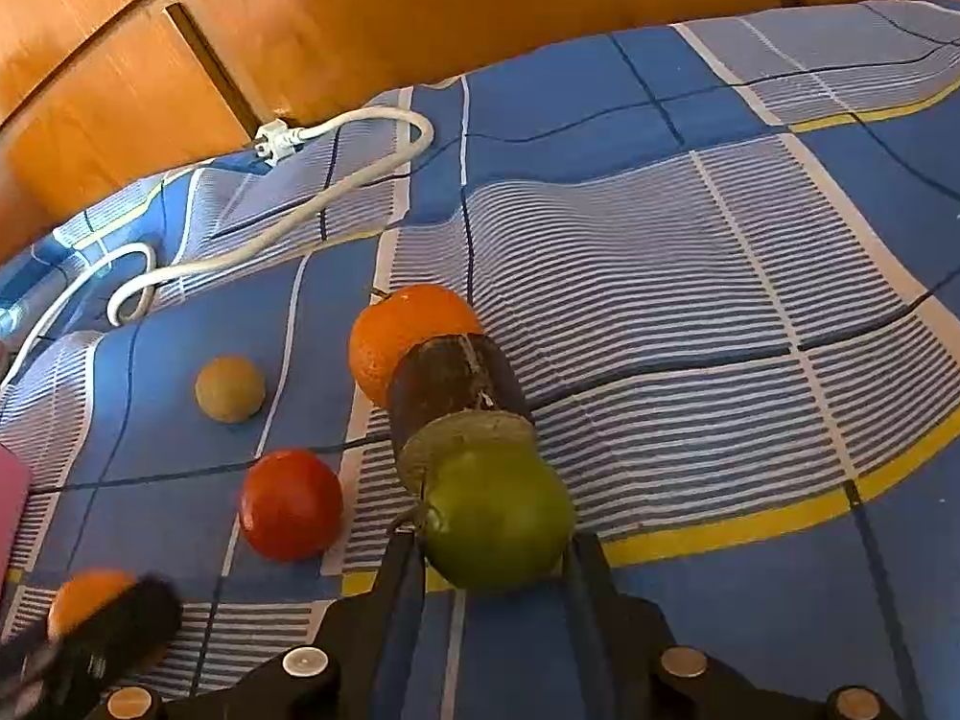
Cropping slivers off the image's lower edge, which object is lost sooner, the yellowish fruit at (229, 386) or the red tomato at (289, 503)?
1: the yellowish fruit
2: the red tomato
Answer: 2
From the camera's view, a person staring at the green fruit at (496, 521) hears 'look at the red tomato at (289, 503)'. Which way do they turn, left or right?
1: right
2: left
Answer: 2
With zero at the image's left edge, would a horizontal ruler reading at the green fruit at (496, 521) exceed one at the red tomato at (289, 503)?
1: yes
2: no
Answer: 1
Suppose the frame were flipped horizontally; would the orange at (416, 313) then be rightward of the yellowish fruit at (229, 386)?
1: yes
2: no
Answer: 2
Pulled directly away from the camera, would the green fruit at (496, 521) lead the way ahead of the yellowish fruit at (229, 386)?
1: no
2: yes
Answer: 1
